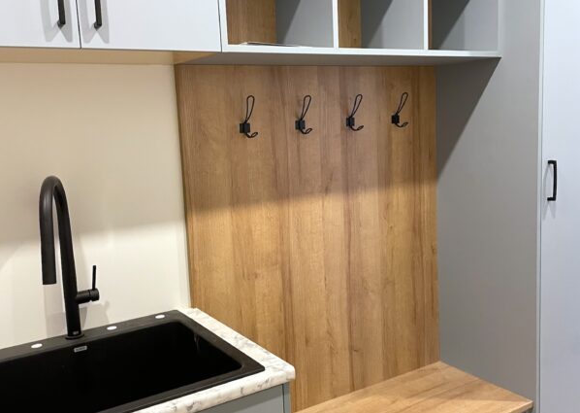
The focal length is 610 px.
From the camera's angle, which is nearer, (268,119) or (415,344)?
(268,119)

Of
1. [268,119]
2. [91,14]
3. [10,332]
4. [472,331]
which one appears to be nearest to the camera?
[91,14]

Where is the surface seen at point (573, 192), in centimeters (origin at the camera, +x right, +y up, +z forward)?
(98, 5, 211)

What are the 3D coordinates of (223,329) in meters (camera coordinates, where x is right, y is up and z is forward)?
(-0.18, -0.34, 1.69)

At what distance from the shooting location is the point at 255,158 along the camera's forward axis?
6.33 feet

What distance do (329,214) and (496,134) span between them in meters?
0.65

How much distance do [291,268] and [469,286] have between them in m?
0.74

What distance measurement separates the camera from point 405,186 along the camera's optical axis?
2.30 m

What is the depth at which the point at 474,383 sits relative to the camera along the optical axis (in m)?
2.30

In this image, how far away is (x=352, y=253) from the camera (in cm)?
220

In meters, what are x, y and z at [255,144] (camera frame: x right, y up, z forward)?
(-0.11, 0.20, 1.92)

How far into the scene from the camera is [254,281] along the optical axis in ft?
6.50

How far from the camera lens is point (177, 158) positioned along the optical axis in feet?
5.93

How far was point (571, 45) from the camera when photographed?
200 cm

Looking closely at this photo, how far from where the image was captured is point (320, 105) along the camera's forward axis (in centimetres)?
205

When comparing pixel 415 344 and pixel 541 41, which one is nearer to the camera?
pixel 541 41

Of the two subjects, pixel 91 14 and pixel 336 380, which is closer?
pixel 91 14

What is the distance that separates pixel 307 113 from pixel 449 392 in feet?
3.72

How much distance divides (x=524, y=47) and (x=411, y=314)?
1.06m

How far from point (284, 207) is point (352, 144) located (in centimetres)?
35

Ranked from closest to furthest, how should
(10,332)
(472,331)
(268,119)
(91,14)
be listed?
(91,14) < (10,332) < (268,119) < (472,331)

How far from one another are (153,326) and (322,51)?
90cm

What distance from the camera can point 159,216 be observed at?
1.80 meters
